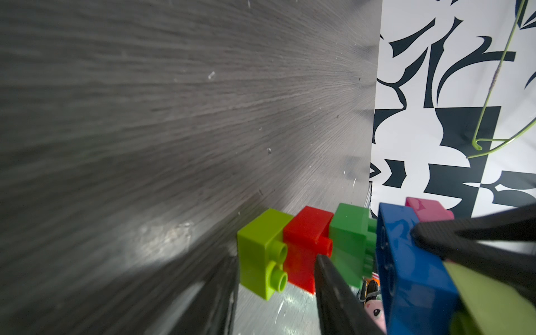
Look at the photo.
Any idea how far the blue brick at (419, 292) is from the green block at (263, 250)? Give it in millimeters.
62
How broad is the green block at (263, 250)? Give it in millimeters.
24
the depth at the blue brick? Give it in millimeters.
70
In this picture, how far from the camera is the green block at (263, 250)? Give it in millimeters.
87
